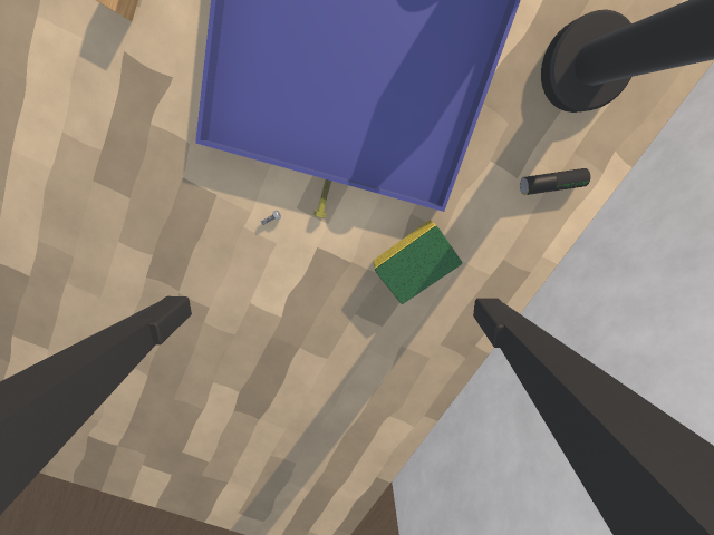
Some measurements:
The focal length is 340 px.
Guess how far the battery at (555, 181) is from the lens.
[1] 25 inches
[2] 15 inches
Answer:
2
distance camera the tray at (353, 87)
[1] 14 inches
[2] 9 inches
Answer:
1
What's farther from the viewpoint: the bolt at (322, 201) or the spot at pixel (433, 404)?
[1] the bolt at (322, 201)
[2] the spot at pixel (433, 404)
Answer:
2
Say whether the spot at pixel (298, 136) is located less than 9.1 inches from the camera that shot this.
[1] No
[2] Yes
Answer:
1
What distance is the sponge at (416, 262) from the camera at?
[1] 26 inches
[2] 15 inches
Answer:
2
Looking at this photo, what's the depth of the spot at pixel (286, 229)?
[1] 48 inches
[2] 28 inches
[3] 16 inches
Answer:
3
